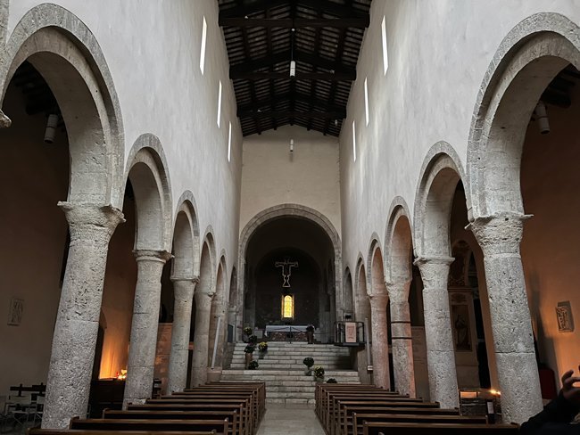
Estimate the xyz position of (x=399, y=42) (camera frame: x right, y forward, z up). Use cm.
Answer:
(234, 1045, 376)

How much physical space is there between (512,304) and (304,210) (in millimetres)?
14981

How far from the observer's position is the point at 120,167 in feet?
21.1

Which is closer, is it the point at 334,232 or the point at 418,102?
the point at 418,102

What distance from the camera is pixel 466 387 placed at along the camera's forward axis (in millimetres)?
15070

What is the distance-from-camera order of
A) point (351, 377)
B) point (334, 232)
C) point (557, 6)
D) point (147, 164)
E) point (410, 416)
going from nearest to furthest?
point (557, 6), point (410, 416), point (147, 164), point (351, 377), point (334, 232)

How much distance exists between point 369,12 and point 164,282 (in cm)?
1421

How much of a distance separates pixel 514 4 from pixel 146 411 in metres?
6.04

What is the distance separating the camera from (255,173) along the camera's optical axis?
20938 millimetres

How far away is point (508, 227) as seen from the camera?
230 inches

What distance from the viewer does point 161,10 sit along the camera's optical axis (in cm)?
833

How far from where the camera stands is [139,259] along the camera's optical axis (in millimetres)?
8633

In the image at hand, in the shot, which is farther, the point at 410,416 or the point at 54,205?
the point at 54,205

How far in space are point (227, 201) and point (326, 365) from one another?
685cm

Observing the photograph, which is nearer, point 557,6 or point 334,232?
point 557,6

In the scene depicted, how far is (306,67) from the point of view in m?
17.8

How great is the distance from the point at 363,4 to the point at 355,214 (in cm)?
642

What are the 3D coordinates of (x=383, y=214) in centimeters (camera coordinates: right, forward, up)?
(226, 1180, 8)

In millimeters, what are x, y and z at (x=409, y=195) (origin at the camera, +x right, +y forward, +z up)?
(2305, 9438, 423)

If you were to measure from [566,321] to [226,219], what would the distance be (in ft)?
34.0

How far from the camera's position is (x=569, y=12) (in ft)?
13.9

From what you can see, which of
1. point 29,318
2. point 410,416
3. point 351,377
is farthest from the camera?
point 351,377

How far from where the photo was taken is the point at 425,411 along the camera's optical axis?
6.22m
